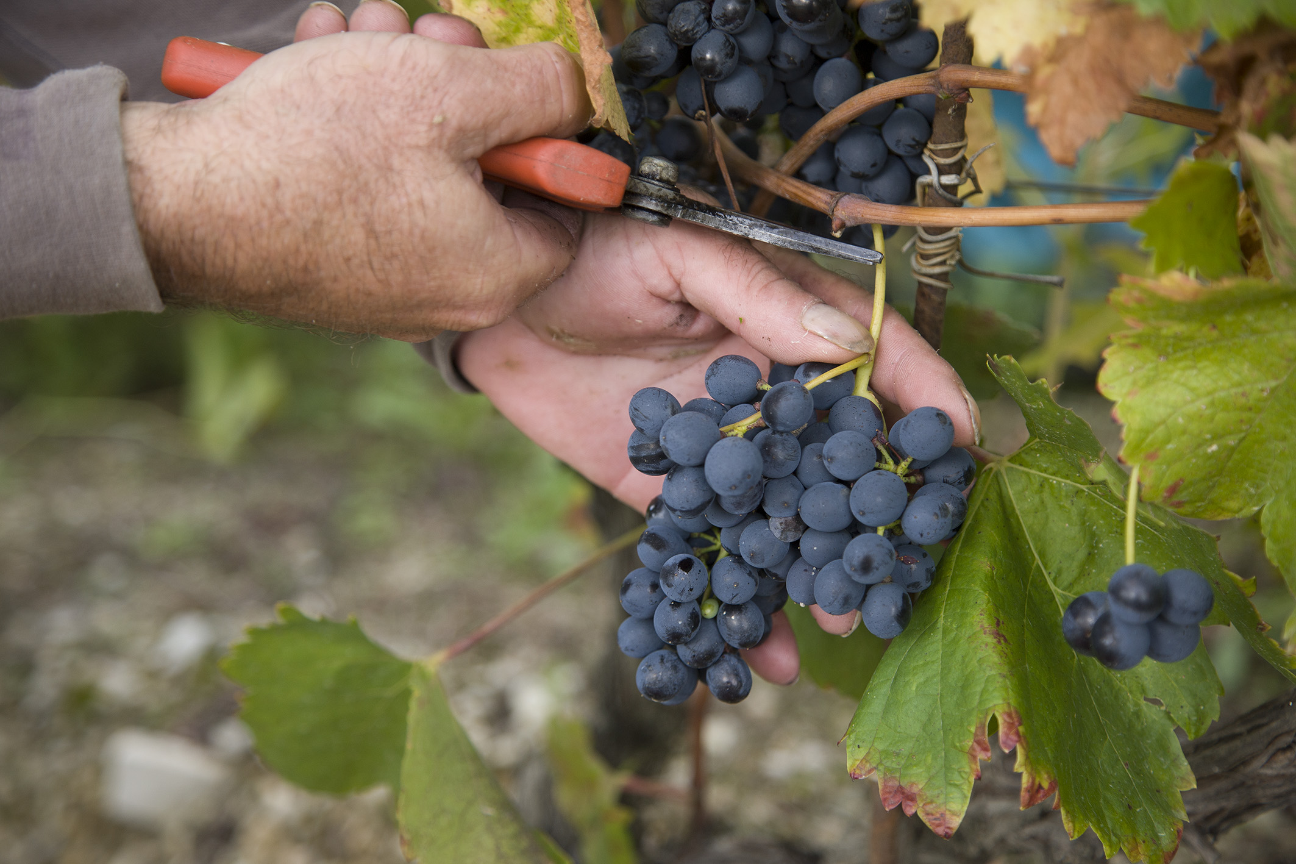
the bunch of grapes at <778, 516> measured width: 8.3cm
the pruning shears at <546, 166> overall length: 19.4cm
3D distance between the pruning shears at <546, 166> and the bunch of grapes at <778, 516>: 10.8cm
